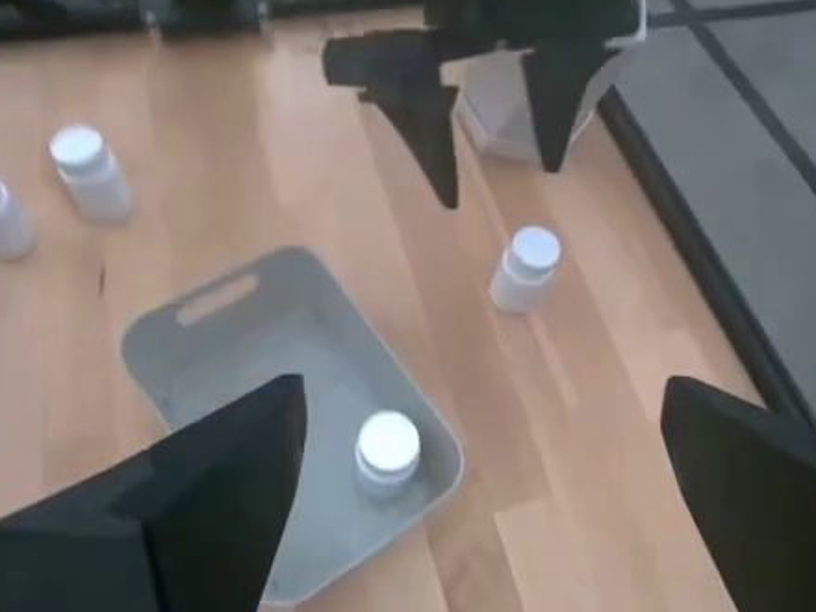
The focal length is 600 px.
**Question:** How far forward is the white cap seen at (388, 440), measured from the fingertips along where the gripper points, in metres?
**Answer:** 0.211 m

**Question:** Quick one: is the white cap seen at (388, 440) leftward of the tool tip?
**Answer:** yes

**Question:** If I want the jaws centered on the white cap seen at (388, 440) vertically in the wrist view, how far up or down do I go, in metres?
**Answer:** down by 0.141 m

